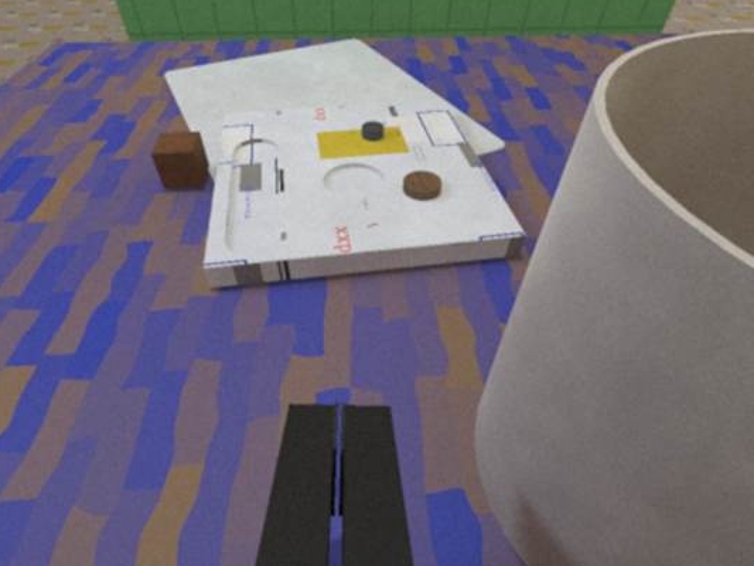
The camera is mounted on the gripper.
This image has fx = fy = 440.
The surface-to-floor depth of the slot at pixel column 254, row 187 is 0.3 cm.
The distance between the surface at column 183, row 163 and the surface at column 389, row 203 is 13.9 cm.
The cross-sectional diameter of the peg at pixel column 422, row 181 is 2.4 cm.
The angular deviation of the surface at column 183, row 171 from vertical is 0 degrees.
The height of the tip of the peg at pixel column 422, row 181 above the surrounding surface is 0.6 cm.
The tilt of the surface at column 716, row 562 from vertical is 0 degrees.
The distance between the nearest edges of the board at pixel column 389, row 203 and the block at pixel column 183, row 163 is 1.1 cm.
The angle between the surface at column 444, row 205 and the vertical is 90 degrees.
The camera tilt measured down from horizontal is 46 degrees.
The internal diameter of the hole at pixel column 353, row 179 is 3.9 cm.
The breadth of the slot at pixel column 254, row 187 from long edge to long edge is 3.1 cm.
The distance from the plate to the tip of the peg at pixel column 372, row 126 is 0.7 cm.
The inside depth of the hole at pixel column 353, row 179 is 0.3 cm.
